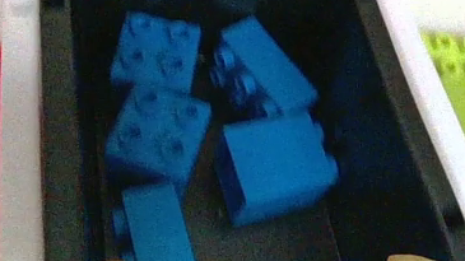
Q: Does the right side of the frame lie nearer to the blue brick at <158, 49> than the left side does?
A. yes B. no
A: B.
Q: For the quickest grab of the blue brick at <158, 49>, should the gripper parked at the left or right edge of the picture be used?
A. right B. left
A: B.
